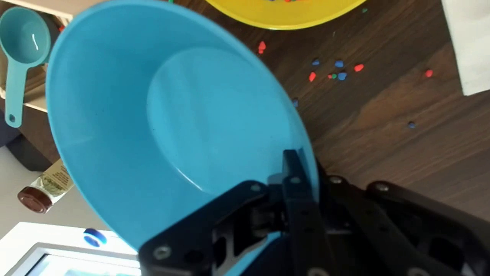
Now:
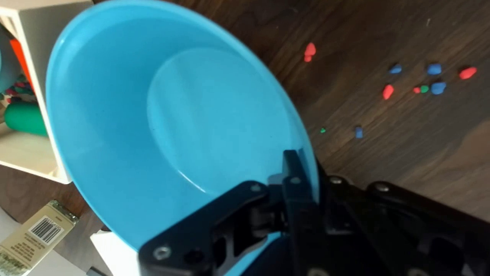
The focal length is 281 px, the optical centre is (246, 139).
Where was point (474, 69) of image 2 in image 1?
[362, 65]
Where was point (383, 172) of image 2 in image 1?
[313, 131]
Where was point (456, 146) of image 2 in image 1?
[357, 114]
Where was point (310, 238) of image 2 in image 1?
on the gripper
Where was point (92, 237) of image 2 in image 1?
hidden
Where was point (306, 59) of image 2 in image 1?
[260, 52]
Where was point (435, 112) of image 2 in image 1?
[342, 91]
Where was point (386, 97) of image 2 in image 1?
[311, 80]
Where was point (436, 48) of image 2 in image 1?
[340, 50]
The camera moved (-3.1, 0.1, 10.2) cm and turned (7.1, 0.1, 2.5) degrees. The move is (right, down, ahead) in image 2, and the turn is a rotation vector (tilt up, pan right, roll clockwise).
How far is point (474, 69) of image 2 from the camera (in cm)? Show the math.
Match in image 1: (362, 65)
Lens distortion: small
Without the rotation = (362, 65) rotated by (-7.1, -0.1, -2.5) degrees = (356, 96)
Shift in x = 356 - 474 = -118 px
Pixels from centre = 356 - 246 = 110 px
Depth = (focal length * move right - pixels from centre * move ahead) / shift = (281 * (-3.1) - 110 * 10.2) / (-118) = (-871.1 - 1122) / (-118) = -1993.1 / (-118) = 16.9 cm
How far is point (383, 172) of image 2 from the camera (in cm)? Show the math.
Match in image 1: (313, 131)
Lens distortion: small
Without the rotation = (313, 131) rotated by (-7.1, -0.1, -2.5) degrees = (313, 163)
Shift in x = 313 - 383 = -70 px
Pixels from centre = 313 - 246 = 67 px
Depth = (focal length * move right - pixels from centre * move ahead) / shift = (281 * (-3.1) - 67 * 10.2) / (-70) = (-871.1 - 683.4) / (-70) = -1554.5 / (-70) = 22.2 cm
